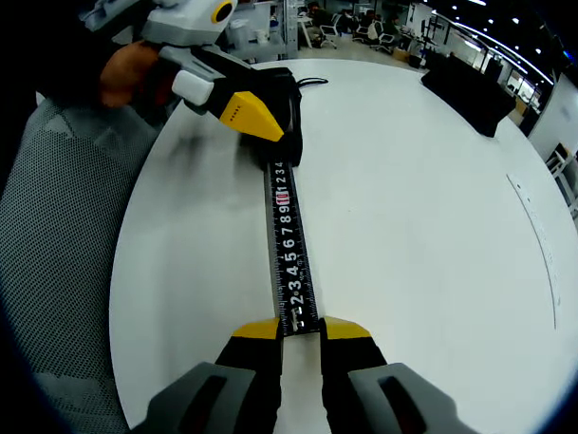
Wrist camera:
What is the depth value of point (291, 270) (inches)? 4.9 inches
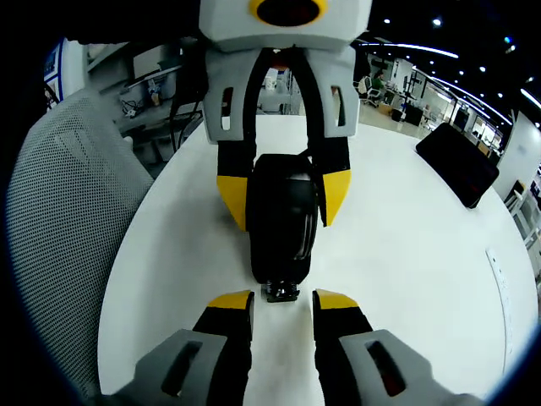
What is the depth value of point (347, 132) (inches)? 4.0 inches
